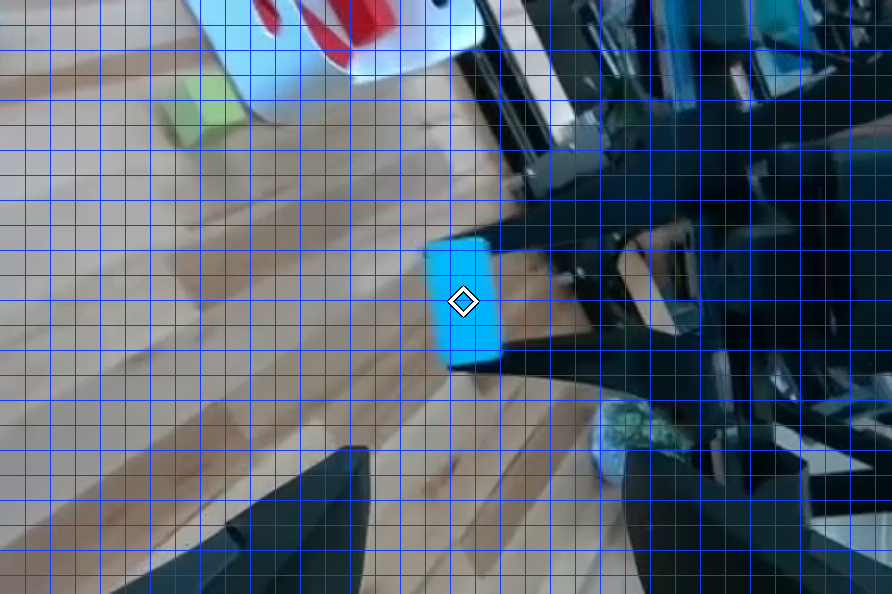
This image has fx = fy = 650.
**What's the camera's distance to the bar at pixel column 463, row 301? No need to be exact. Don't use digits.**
Six inches

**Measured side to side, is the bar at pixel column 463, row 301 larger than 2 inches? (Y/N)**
N

